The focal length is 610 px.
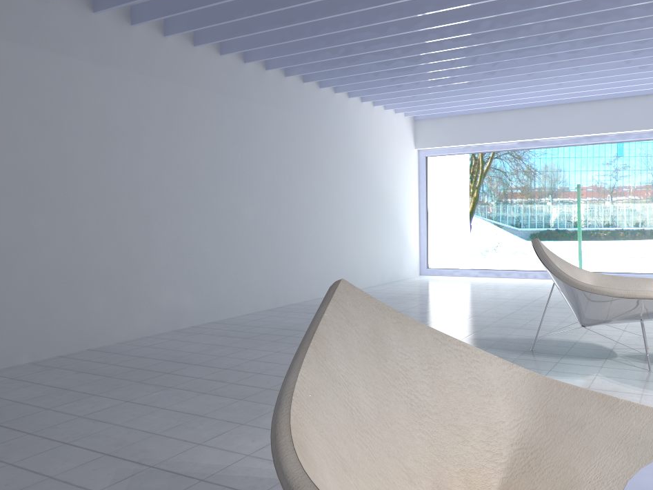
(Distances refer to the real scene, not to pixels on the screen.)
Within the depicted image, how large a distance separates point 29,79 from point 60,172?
64cm

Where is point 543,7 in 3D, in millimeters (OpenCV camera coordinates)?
(1717, -1879, 4858)

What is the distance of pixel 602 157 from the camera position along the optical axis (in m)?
9.85

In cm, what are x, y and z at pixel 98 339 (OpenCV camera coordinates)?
(-169, 70, 454)

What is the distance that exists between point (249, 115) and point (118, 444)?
4.13 metres

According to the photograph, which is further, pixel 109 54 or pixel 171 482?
pixel 109 54

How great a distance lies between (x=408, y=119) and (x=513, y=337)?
215 inches

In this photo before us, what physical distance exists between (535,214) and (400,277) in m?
2.92

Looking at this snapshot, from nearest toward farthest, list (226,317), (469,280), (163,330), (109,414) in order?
(109,414) < (163,330) < (226,317) < (469,280)

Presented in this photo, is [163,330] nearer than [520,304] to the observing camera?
Yes

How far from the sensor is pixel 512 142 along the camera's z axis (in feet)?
29.4

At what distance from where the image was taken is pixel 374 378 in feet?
4.55

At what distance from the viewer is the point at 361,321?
1449 mm

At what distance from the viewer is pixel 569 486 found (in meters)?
1.32

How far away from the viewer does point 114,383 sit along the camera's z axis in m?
3.48

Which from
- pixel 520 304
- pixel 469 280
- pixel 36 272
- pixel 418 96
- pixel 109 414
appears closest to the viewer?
pixel 109 414

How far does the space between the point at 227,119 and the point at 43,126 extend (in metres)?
1.94

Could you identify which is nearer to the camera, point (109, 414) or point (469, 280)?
point (109, 414)

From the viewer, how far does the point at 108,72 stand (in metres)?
4.60

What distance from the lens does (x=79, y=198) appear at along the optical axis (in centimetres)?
439

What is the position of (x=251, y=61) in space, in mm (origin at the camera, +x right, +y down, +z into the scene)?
(-728, -1774, 5932)

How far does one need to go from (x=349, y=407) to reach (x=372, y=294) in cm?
617

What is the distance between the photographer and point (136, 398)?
125 inches
